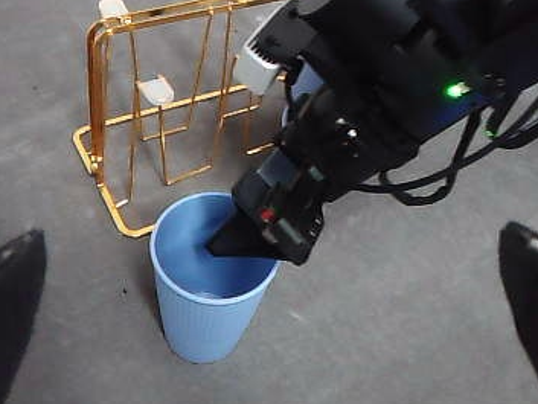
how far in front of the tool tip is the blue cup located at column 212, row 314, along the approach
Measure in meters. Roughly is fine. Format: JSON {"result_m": 0.24}
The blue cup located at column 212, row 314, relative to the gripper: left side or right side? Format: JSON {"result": "left"}
